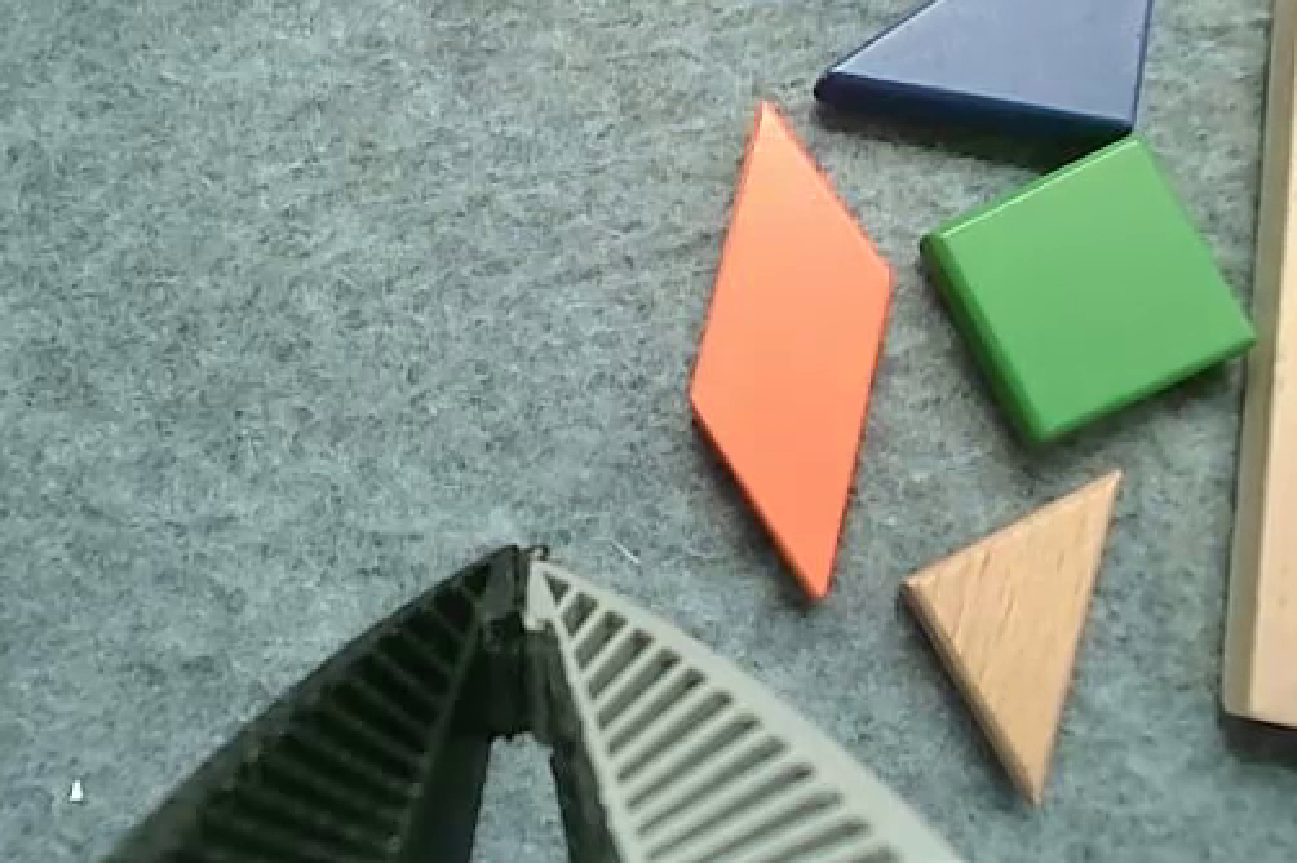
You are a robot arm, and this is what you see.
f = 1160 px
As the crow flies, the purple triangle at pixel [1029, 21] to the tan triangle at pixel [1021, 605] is 8.7 cm.
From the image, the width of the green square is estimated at 3.6 cm.
